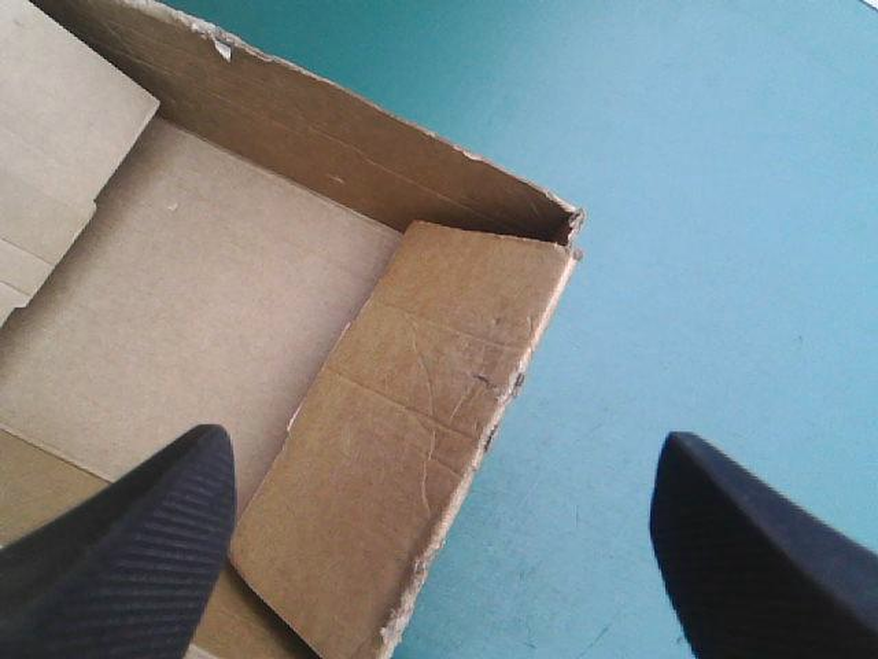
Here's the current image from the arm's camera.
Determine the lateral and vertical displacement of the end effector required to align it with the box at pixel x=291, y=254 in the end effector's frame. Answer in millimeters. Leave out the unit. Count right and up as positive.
[-77, -29]
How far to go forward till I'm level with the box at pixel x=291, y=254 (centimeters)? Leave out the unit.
22.8
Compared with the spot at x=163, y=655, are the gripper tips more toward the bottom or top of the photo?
top
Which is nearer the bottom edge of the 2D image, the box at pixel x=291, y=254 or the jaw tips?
the jaw tips
